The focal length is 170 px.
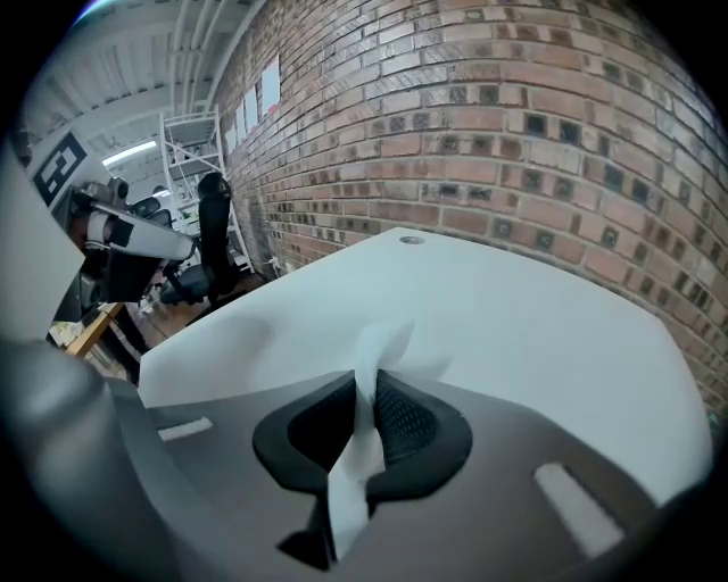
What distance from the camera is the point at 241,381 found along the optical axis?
0.388 ft

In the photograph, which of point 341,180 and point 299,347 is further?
point 341,180

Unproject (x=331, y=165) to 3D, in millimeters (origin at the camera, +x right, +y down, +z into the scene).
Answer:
(-128, -438, 534)

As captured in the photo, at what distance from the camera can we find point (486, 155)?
267 mm

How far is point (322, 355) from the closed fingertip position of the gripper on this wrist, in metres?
0.051

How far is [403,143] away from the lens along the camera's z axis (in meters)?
0.363

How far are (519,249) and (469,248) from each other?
12.6 centimetres

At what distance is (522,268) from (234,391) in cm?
45.5

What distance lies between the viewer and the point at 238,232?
5.420 feet

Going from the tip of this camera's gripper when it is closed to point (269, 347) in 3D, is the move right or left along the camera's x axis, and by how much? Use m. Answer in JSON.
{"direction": "left", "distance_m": 0.089}

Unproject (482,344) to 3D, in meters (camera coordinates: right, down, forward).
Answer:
(0.113, 0.056, 0.144)

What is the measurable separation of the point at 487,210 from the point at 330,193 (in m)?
0.529

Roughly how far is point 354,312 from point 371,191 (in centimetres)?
44.4

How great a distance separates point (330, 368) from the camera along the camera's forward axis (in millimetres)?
133

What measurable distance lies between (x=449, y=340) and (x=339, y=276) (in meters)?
0.171

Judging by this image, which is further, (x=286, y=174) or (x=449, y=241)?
(x=286, y=174)

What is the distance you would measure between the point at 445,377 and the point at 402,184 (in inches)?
18.35

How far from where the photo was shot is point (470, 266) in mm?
272

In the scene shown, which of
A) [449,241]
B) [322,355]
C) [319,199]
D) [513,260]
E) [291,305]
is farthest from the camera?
[319,199]

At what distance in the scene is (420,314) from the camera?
0.184 m

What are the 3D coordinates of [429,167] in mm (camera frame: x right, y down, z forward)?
(153, -294, 358)

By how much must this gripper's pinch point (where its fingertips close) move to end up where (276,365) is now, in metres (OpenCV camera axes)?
(-0.073, 0.017, 0.028)

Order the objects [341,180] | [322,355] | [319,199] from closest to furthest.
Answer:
[322,355] < [341,180] < [319,199]

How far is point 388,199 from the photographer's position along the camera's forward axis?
47.0 cm

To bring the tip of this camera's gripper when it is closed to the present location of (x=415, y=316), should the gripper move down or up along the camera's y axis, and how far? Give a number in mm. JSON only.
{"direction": "up", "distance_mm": 21}

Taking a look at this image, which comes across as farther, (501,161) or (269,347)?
(501,161)

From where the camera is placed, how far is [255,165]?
2.857ft
